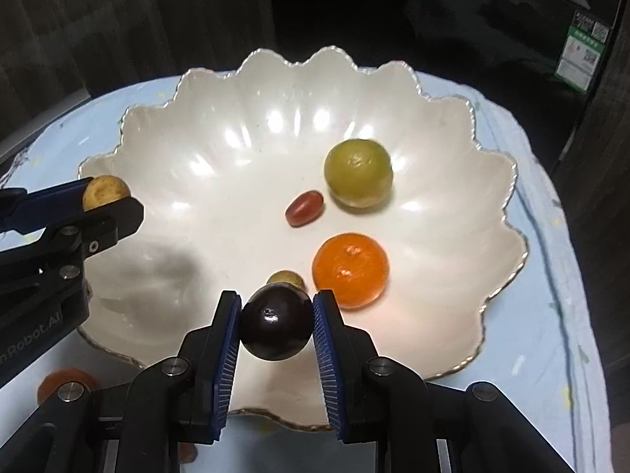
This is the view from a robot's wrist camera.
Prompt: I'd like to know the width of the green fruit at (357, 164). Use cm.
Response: Roughly 4.6 centimeters

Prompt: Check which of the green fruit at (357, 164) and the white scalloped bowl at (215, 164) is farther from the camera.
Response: The white scalloped bowl

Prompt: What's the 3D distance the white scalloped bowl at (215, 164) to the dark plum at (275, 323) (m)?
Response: Roughly 0.202 meters

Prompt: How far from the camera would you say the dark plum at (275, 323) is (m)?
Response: Roughly 0.107 meters

